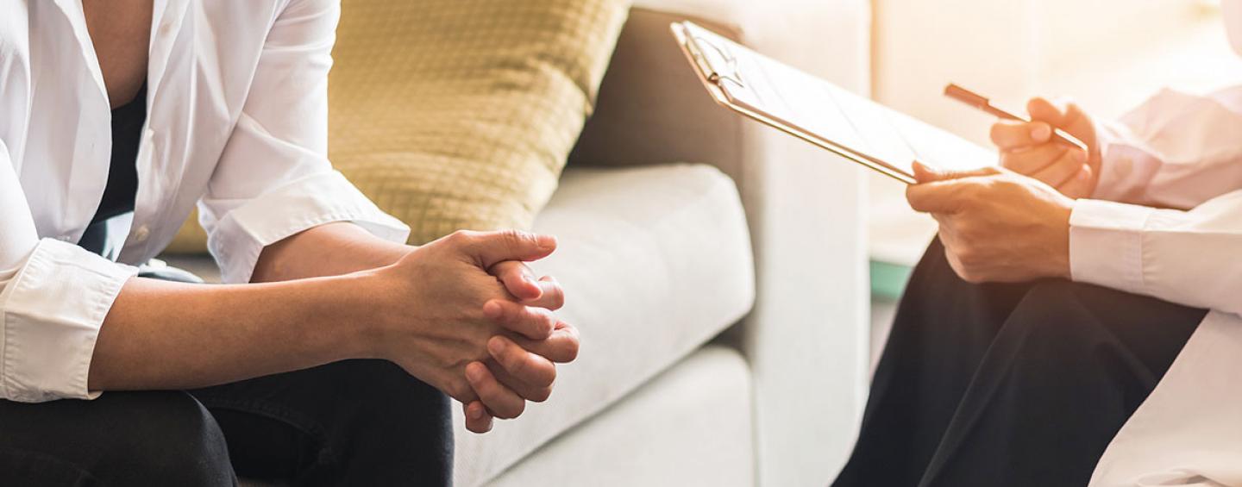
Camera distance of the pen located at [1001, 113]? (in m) 1.69 meters
